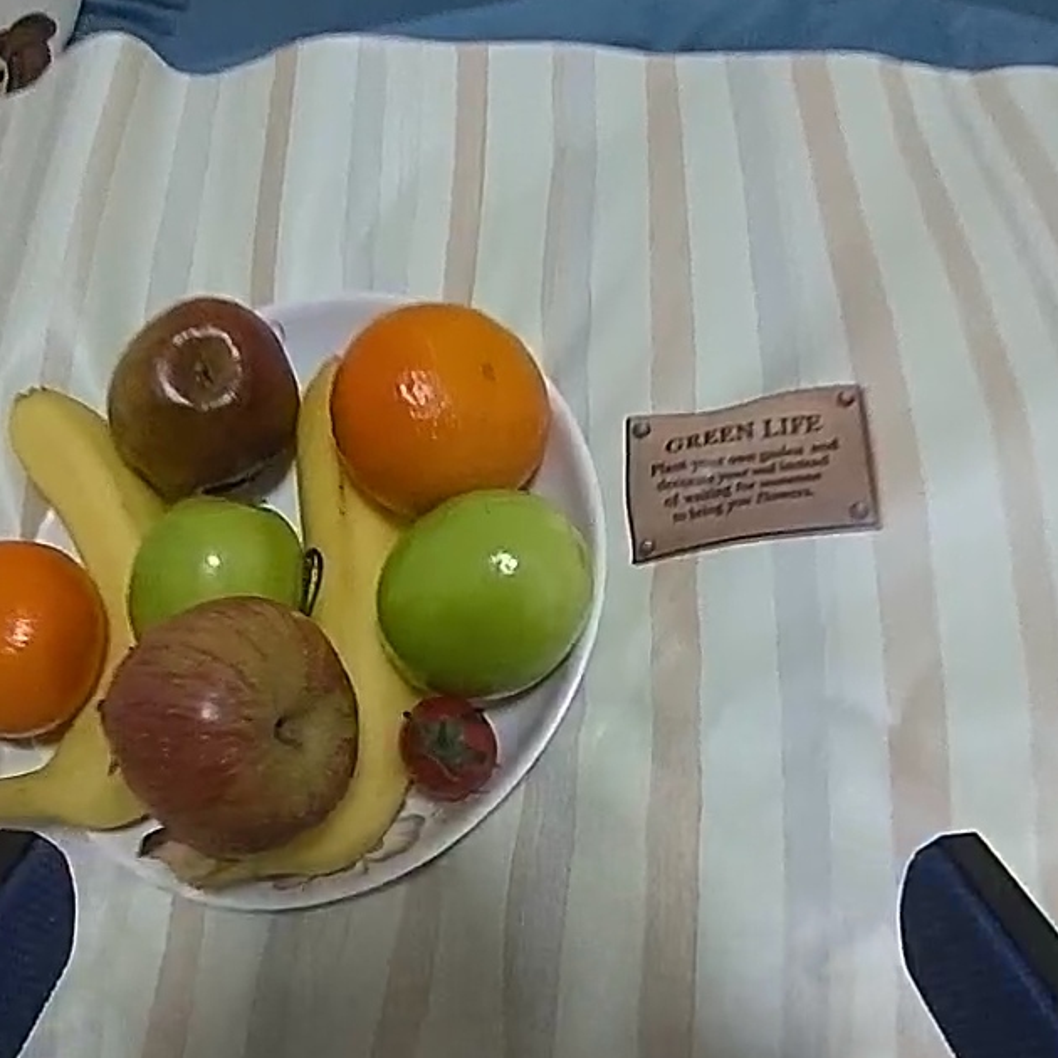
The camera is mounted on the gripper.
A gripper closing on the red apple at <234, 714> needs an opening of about 6.1 cm.
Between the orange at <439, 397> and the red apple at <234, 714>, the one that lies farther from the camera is the orange.
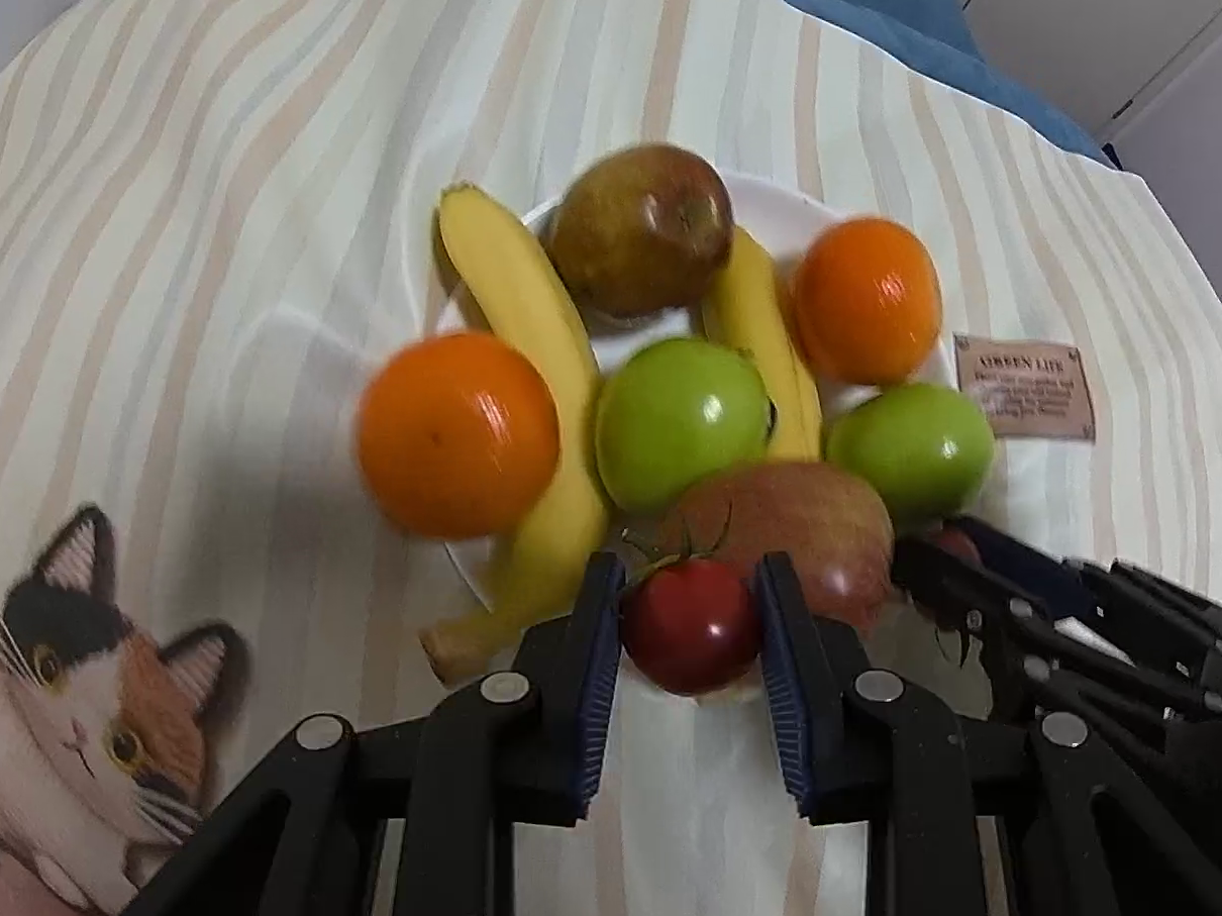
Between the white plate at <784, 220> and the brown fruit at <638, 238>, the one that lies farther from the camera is the white plate.
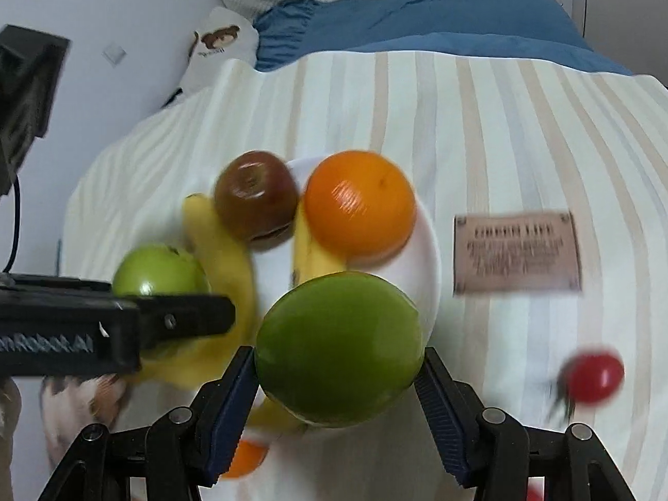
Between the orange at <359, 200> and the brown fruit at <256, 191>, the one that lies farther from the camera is the brown fruit.
